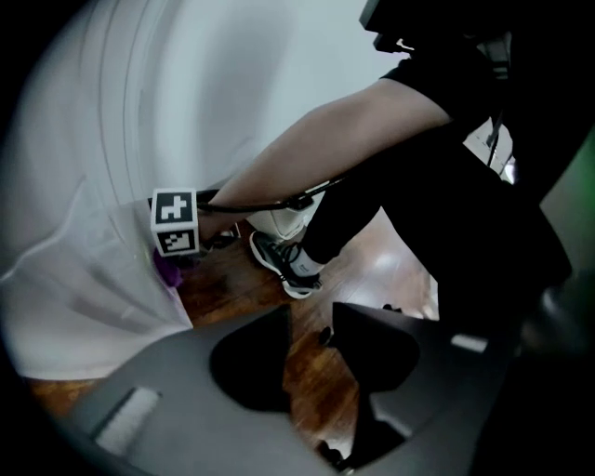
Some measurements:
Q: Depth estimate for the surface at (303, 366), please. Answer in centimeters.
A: The depth is 29.5 cm.
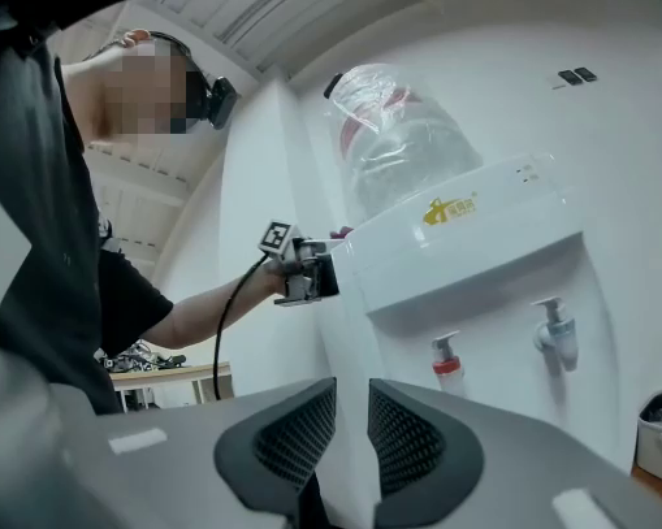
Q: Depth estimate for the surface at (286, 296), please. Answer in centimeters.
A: The depth is 35.0 cm.
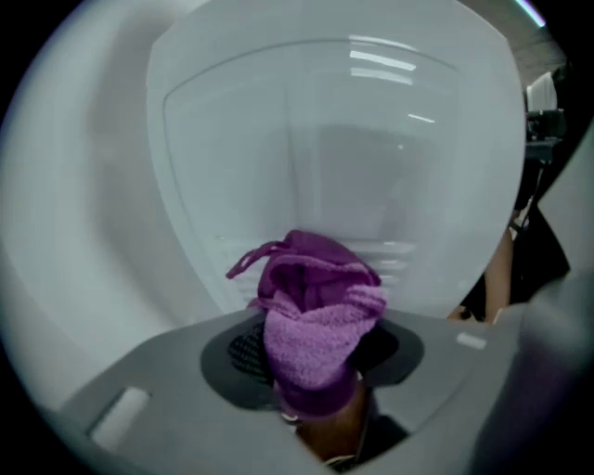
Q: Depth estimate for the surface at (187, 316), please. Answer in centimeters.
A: The depth is 20.1 cm.
